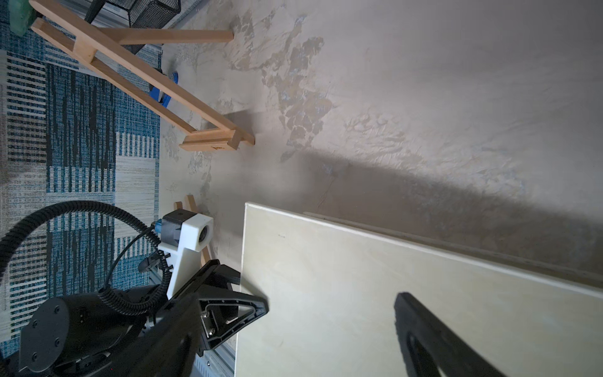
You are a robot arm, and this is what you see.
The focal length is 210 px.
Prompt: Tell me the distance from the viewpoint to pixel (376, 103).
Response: Approximately 24.5 cm.

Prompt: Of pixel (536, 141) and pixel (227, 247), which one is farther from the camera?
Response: Pixel (227, 247).

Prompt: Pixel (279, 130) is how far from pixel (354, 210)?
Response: Approximately 17.1 cm.

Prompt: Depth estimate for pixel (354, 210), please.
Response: Approximately 26.3 cm.

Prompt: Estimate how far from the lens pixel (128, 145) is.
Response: Approximately 69.1 cm.

